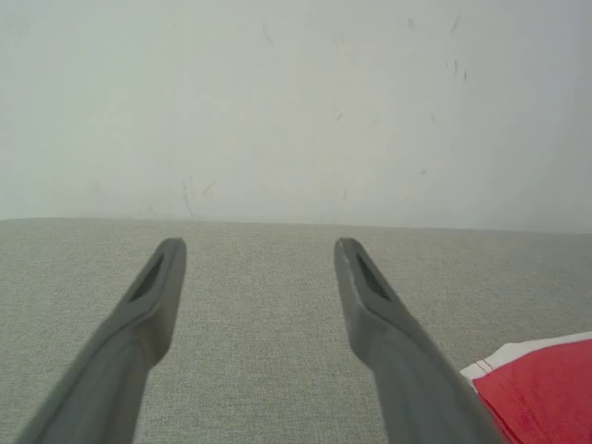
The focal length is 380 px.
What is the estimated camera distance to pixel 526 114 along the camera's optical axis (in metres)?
0.631

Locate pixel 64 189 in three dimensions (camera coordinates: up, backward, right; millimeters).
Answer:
(54, -600, -381)

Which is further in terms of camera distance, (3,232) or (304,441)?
(3,232)

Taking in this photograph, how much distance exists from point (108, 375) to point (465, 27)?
65.5cm

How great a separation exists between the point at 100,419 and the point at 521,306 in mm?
403

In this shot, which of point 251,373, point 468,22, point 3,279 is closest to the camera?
point 251,373

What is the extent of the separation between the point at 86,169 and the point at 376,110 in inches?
18.61

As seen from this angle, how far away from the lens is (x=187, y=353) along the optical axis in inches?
10.93

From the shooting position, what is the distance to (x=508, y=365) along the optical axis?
0.284m

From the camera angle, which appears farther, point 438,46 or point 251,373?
point 438,46

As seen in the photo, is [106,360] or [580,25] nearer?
[106,360]

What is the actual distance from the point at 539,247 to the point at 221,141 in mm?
476

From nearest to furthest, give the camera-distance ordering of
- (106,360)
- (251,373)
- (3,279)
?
(106,360) < (251,373) < (3,279)

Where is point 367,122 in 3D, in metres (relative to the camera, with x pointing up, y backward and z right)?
(0.158, -0.610, 0.114)

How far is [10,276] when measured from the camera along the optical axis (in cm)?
35.2

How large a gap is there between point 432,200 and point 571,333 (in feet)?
1.194

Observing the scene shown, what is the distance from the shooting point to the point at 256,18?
0.527 metres

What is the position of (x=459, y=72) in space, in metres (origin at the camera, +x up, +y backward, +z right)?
(0.231, -0.592, 0.251)

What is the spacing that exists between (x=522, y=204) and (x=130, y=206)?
2.273 ft

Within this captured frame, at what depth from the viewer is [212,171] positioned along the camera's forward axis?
2.020ft

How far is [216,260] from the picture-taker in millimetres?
405

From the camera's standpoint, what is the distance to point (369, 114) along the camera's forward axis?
1.984 ft

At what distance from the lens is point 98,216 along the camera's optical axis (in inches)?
24.65
